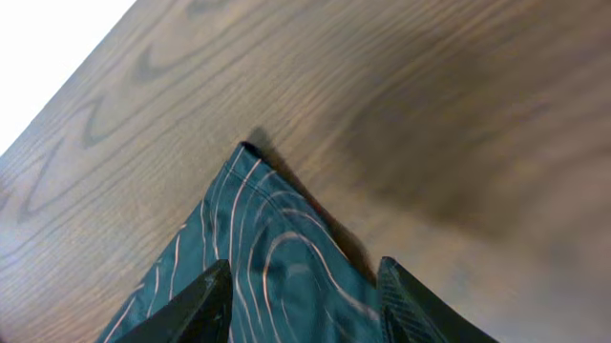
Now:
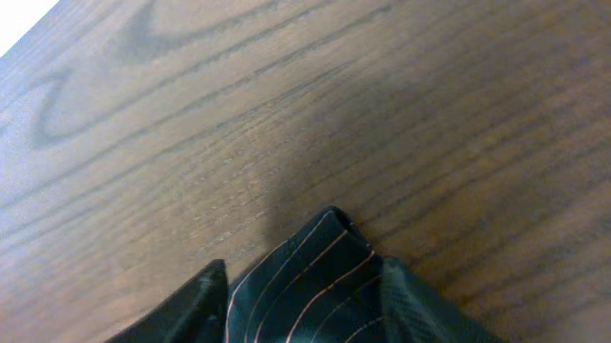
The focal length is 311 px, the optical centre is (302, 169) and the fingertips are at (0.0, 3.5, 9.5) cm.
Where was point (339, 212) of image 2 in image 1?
[250, 148]
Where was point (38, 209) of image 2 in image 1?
[92, 184]
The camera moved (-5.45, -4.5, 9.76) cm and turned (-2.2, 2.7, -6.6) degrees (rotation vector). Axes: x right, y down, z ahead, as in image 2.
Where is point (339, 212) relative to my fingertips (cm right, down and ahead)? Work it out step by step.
Match in image 1: (250, 148)
Lens distortion: small
With the camera's turn undone = (250, 148) rotated by (2.2, -2.7, 6.6) degrees = (238, 129)
Disparity in x = 238 - 339 = -101 px
Pixels from centre = 238 - 302 = -64 px
Depth = (focal length × move right - pixels from centre × move ahead) / disparity = (311 × (-5.45) - (-64) × 9.76) / (-101) = (-1694.95 - (-624.64)) / (-101) = -1070.31 / (-101) = 10.6 cm
Right of the camera = (x - centre x) × depth / focal length = (339 - 302) × 10.6 / 311 = 1.3 cm
Down from the camera = (y - centre y) × depth / focal length = (212 - 169) × 10.6 / 311 = 1.5 cm
Offset = (right, down, depth) - fingertips = (1.3, 1.5, 10.6) - (0.0, 3.5, 9.5) = (1.3, -2.0, 1.1) cm
Is that point where the fingertips would close? no
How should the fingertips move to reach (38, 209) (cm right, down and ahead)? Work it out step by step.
Match in image 1: (92, 184)
Lens distortion: small
With the camera's turn undone = (92, 184) rotated by (2.2, -2.7, 6.6) degrees = (70, 146)
Disparity in y = 146 - 209 = -63 px
Pixels from centre = 146 - 169 = -23 px
Depth = (focal length × move down - pixels from centre × move ahead) / disparity = (311 × (-4.5) - (-23) × 9.76) / (-63) = (-1399.5 - (-224.48)) / (-63) = -1175.02 / (-63) = 18.7 cm
Right of the camera ≈ -16.1 cm
Down from the camera ≈ 2.4 cm
Offset = (right, down, depth) - fingertips = (-16.1, 2.4, 18.7) - (0.0, 3.5, 9.5) = (-16.1, -1.1, 9.2) cm
Is that point where the fingertips would close? no
